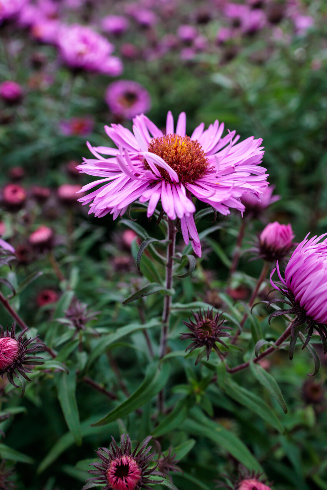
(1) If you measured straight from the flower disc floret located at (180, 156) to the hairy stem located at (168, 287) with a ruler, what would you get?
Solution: 3 centimetres.
